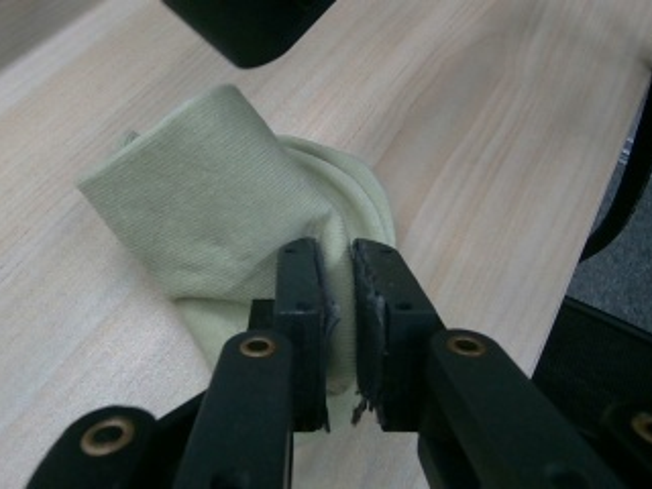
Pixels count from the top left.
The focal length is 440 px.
which is nearer, the pale green ribbed cloth sock @ (243, 214) or the point at (593, 25) Answer: The pale green ribbed cloth sock @ (243, 214)
is the point at (445, 306) further away than 9 centimetres from cam
Yes or no? Answer: Yes
Distance of the pale green ribbed cloth sock @ (243, 214) relative to the point at (441, 286) in centimetres? Answer: 7.4 centimetres
How much distance separates the camera from the point at (583, 35) in centimetres? Answer: 20.4 centimetres
Compute the depth of the point at (441, 286) in camera coordinates. (in centimetres) Answer: 14.1 centimetres
Work out whether the point at (441, 159) or the point at (589, 37) is the more distant one. Answer: The point at (589, 37)
In this picture, how far from the camera is the point at (33, 333) in centimetres? Answer: 11.9 centimetres
